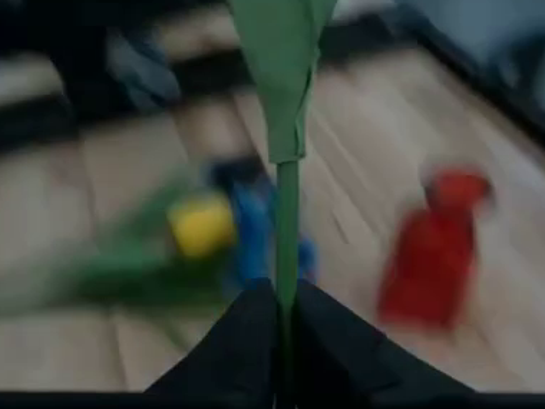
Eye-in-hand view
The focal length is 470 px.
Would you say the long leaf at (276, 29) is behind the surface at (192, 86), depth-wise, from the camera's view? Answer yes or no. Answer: no
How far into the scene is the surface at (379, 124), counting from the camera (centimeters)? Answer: The depth is 45.5 cm.
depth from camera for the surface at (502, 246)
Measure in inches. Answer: 14.0 in from the camera.
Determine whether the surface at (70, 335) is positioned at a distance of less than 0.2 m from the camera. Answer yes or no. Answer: no
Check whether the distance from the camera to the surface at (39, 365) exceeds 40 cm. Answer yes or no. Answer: no
